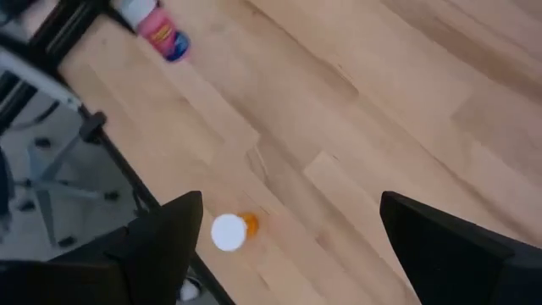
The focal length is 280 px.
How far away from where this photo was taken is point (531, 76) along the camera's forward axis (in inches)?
12.84

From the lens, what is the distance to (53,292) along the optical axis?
0.136ft

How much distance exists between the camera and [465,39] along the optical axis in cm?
34.9

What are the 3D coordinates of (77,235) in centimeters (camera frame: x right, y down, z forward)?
(-106.1, 44.6, 150.7)

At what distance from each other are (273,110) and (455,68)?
24.5 cm

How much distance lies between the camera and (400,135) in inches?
14.06

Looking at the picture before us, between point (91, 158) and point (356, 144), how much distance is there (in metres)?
1.61

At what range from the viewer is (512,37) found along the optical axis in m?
0.34

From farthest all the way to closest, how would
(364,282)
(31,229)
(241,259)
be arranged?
(31,229) → (241,259) → (364,282)

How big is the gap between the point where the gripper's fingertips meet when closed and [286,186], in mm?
283

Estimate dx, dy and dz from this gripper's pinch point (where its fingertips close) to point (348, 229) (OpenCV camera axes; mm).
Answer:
(95, 80, 253)

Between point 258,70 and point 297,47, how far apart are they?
2.65 inches

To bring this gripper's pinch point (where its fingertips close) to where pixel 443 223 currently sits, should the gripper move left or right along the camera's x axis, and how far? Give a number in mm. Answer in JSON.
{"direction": "right", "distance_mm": 38}

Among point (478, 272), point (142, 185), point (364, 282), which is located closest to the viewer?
point (478, 272)

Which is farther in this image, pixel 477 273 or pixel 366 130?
pixel 366 130

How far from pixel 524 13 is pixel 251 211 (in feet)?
1.41

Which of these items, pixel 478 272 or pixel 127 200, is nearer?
pixel 478 272

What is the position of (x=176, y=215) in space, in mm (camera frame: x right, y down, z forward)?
(-28, 18, 82)

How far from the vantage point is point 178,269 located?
0.276 feet

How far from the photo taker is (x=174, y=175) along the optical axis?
17.41 inches

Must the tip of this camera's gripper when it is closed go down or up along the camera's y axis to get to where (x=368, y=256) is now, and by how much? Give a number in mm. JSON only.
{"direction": "down", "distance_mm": 112}

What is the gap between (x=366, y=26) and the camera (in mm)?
385

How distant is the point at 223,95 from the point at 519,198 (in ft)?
1.34

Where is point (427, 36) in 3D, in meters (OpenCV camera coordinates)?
(0.211, -0.157, 0.362)

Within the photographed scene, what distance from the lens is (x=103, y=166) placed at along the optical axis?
4.943ft

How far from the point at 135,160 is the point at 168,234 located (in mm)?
438

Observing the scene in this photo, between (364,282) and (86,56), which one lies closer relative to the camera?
(364,282)
